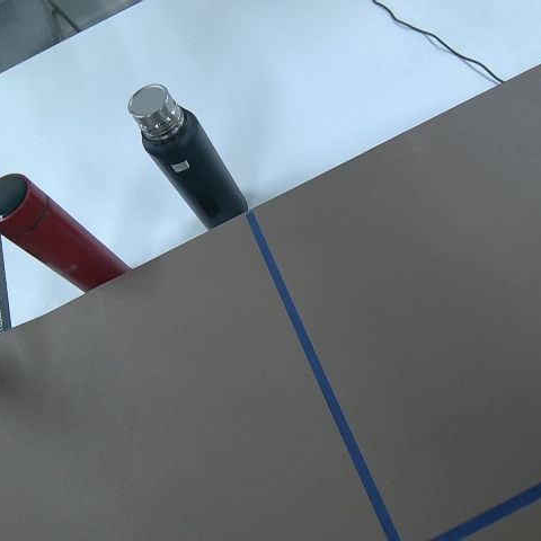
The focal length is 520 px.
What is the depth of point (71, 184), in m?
0.871
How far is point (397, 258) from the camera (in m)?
0.561
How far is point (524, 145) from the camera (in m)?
0.589
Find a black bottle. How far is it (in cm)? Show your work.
Location: (176, 140)
Opposite edges: (161, 169), (208, 140)
Apparent span = sqrt((208 - 161)^2 + (169 - 140)^2) = 55 px
Actual span: about 6.5 cm
Distance = focal length * actual span / apparent span = 520 * 6.5 / 55 = 61.5 cm
